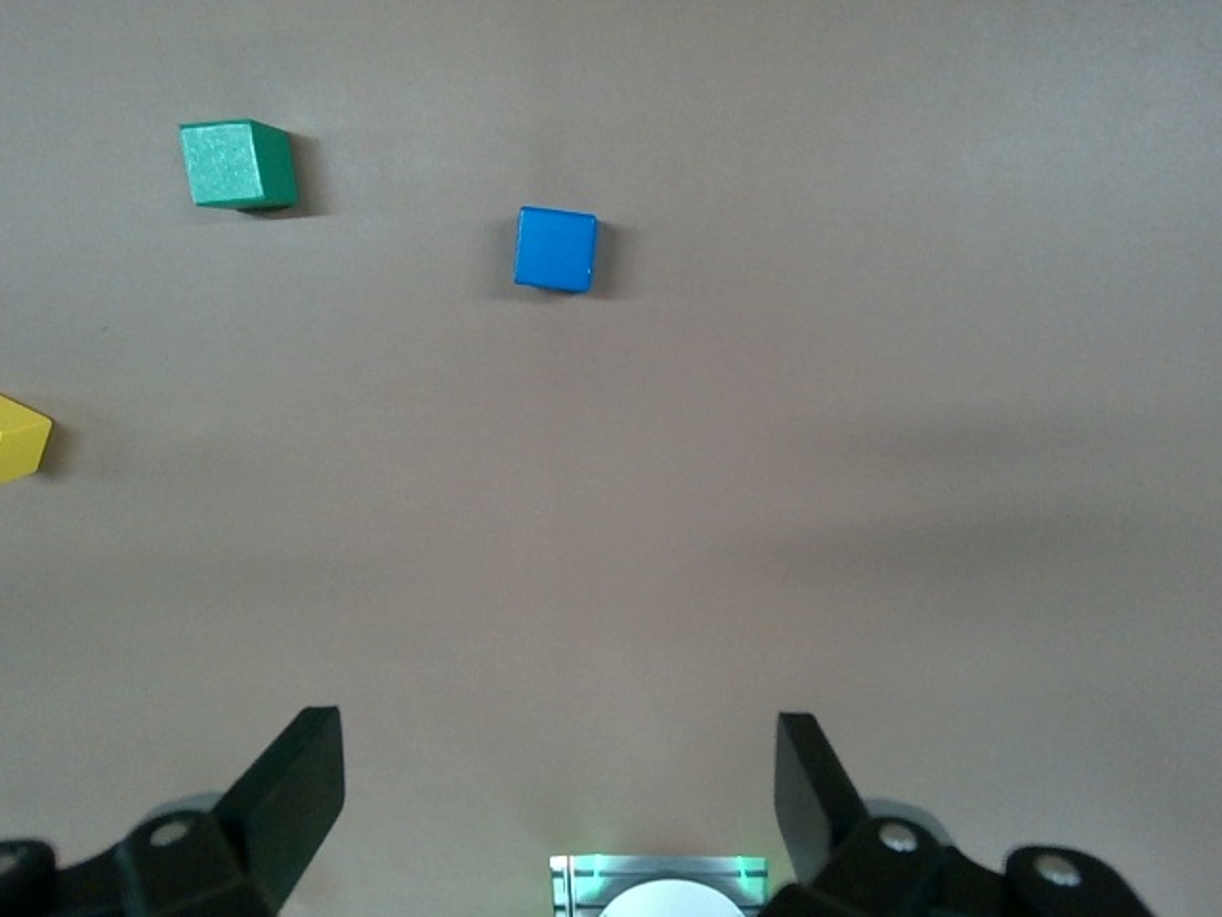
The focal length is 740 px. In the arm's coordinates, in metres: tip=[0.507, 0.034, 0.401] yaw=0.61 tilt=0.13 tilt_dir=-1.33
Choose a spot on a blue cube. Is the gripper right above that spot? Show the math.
Blue cube: at (556, 251)
Spot straight below the gripper: (621, 412)
Offset right in the image ≈ -0.040 m
Offset up in the image ≈ 0.116 m
Image right, in the arm's axes = (cos(yaw), sin(yaw)) = (cos(0.61), sin(0.61)) = (0.820, 0.573)
Image up, in the arm's axes = (-sin(yaw), cos(yaw)) = (-0.573, 0.820)
Move = offset right × image right + offset up × image up = -0.040 × (0.820, 0.573) + 0.116 × (-0.573, 0.820) = (-0.099, 0.072) m
New position = tip + move = (0.507, 0.034) + (-0.099, 0.072) = (0.408, 0.106) m
Distance to move = √((-0.099)² + 0.072²) = 0.122 m
Lined up (within 0.02 m)? 0.122 ≥ 0.02, so no
